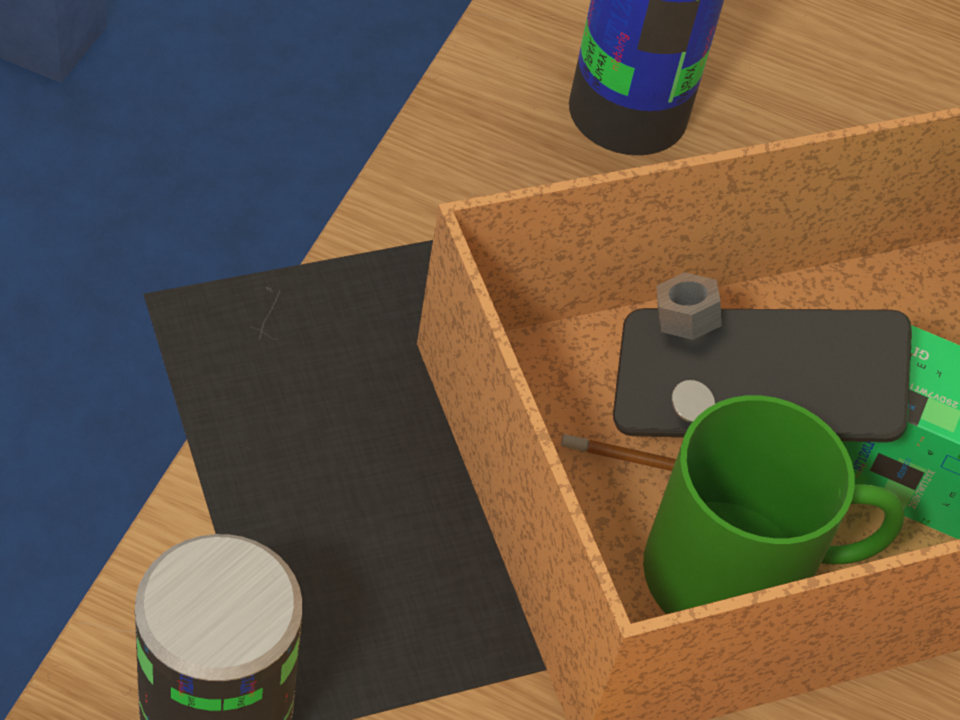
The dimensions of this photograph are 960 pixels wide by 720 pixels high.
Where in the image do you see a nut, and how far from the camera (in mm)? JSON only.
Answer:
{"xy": [689, 306], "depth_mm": 1043}

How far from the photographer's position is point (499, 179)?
3.938ft

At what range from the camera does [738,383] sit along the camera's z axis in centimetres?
104.2

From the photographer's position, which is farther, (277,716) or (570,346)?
(570,346)

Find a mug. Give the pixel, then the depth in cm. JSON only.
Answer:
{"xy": [758, 492], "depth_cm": 105.6}

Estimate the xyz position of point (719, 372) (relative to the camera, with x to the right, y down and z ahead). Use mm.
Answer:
(126, 7, 1047)

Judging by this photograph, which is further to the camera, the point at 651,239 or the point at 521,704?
the point at 651,239

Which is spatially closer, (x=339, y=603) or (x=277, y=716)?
(x=277, y=716)

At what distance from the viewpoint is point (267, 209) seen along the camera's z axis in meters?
2.34

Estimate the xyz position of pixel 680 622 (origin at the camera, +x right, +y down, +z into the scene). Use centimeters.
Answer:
(9.0, 11.8, 89.3)

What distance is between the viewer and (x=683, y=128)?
123.0 centimetres

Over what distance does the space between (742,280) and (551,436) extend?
0.17 metres

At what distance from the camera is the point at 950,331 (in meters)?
1.17

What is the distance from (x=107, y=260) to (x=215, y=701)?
1.44 meters

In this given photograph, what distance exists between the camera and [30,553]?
202.9 centimetres

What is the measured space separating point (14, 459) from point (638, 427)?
1197 mm

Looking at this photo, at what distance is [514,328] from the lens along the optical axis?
44.43 inches

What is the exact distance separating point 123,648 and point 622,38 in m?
0.45

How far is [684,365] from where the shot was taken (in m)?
1.05
